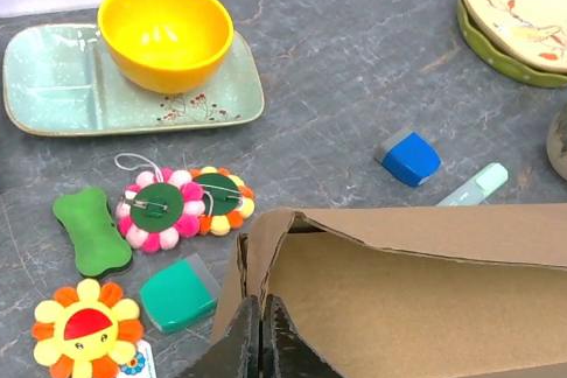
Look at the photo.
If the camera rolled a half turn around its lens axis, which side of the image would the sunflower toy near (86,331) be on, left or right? Right
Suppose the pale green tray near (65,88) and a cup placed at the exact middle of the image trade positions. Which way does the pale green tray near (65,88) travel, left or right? Right
